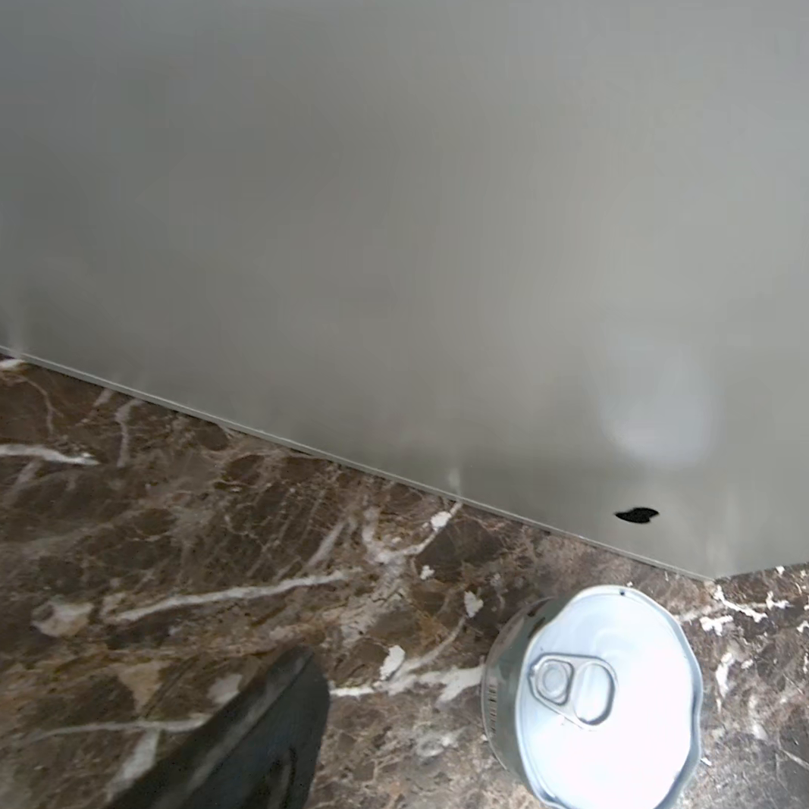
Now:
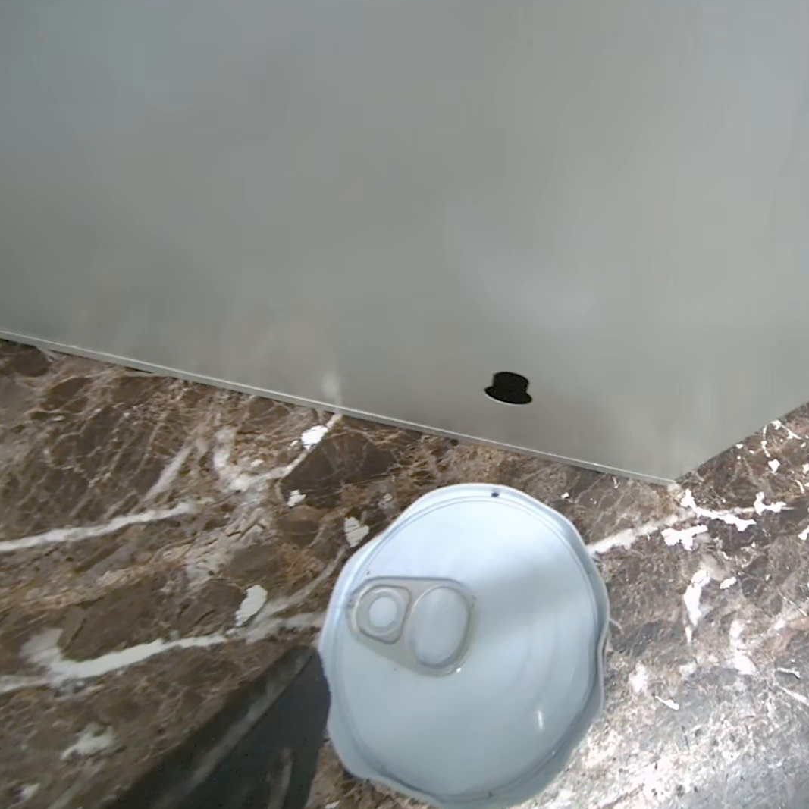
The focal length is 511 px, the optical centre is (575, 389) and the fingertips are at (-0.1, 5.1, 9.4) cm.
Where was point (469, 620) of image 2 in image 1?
[611, 690]
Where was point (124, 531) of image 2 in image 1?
[291, 592]
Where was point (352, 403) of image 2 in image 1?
[470, 495]
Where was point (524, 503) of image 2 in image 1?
[642, 601]
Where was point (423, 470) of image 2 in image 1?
[524, 555]
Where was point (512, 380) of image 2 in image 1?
[644, 512]
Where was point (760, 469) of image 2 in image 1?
[770, 572]
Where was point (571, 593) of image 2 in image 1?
[677, 673]
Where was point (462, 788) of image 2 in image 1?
out of view
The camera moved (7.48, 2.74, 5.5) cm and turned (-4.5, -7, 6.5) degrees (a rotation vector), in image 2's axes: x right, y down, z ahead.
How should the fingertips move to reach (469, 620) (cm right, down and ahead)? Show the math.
Same point in image 1: (611, 690)
Lens distortion: small
With the camera's turn undone = (611, 690) rotated by (4.5, 7, -6.5) degrees = (703, 634)
Parallax in x = 703 - 469 = 234 px
Pixels from centre = 703 - 575 = 128 px
Depth = (focal length * move right - pixels from centre * move ahead) / parallax = (511 * 7.48 - 128 * 5.5) / 234 = (3822.28 - 704) / 234 = 3118.28 / 234 = 13.3 cm
Right of the camera: about -2.8 cm
Down from the camera: about 5.6 cm
Offset = (right, down, depth) - fingertips = (-2.8, 5.6, 13.3) - (-0.1, 5.1, 9.4) = (-2.7, 0.5, 3.9) cm
Would the fingertips close on that exact spot? no
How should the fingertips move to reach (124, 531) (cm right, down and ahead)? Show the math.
Same point in image 1: (291, 592)
Lens distortion: small
With the camera's turn undone = (291, 592) rotated by (4.5, 7, -6.5) degrees = (394, 562)
Parallax in x = 394 - 124 = 270 px
Pixels from centre = 394 - 575 = -181 px
Depth = (focal length * move right - pixels from centre * move ahead) / parallax = (511 * 7.48 - (-181) * 5.5) / 270 = (3822.28 - (-995.5)) / 270 = 4817.78 / 270 = 17.8 cm
Right of the camera: about -15.8 cm
Down from the camera: about 4.7 cm
Offset = (right, down, depth) - fingertips = (-15.8, 4.7, 17.8) - (-0.1, 5.1, 9.4) = (-15.7, -0.4, 8.4) cm
Would the fingertips close on that exact spot? no
